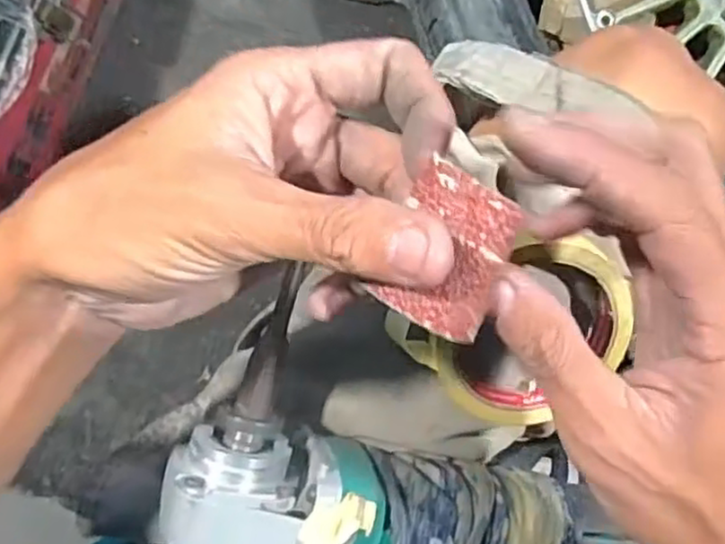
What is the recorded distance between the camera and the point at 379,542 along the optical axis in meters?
0.33

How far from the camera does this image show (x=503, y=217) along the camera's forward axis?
191mm

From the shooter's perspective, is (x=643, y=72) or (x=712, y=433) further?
(x=643, y=72)

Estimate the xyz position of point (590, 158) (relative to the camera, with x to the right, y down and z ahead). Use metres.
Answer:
(0.059, -0.029, 0.174)

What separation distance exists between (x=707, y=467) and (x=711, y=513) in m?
0.01

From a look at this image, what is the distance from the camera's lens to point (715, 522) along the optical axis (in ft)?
0.65

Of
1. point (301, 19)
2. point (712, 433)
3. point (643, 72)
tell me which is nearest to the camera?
point (712, 433)

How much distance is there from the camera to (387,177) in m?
0.23

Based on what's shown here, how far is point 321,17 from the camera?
2.375ft

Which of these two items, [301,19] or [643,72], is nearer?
[643,72]

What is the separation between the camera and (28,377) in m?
0.25

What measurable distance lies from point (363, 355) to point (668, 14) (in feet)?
1.18

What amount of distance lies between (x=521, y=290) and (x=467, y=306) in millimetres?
19

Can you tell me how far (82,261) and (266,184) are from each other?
0.181 ft

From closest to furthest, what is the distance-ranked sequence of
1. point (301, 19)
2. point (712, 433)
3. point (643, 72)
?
point (712, 433)
point (643, 72)
point (301, 19)

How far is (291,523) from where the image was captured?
1.010 ft

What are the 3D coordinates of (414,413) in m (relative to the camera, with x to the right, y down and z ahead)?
(0.028, 0.069, 0.353)

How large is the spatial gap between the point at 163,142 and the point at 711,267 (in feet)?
0.51

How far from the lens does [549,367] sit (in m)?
0.20

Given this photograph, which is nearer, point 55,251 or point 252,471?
point 55,251

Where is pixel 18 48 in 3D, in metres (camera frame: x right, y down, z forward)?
(-0.249, -0.168, 0.572)

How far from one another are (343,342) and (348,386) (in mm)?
22

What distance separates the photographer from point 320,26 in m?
0.73
